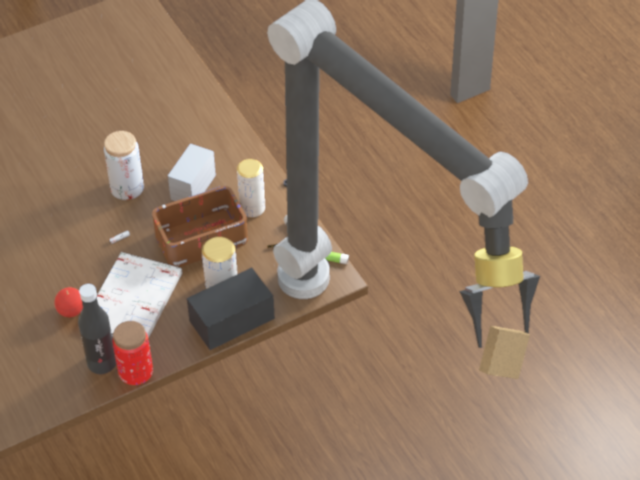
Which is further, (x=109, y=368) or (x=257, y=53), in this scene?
(x=257, y=53)

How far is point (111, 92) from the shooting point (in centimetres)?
372.0

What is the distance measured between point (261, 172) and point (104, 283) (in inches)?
15.67

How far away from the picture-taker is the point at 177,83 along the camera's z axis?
3736 millimetres

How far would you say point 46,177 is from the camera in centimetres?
355.4

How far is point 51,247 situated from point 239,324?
0.472 metres

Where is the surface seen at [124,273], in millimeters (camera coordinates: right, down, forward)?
(-405, 69, 3357)

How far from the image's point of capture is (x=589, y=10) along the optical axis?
499.0 cm

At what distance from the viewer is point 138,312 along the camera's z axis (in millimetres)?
3291

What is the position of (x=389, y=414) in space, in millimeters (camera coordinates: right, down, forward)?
(173, 435, 4044)

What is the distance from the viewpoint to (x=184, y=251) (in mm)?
3354

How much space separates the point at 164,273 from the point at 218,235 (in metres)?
0.137

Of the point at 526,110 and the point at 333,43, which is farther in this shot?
the point at 526,110

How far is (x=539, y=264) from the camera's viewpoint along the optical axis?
14.260 ft

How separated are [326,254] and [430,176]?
4.337 feet

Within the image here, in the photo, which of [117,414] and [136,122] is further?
[117,414]

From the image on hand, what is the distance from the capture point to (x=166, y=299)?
3320mm
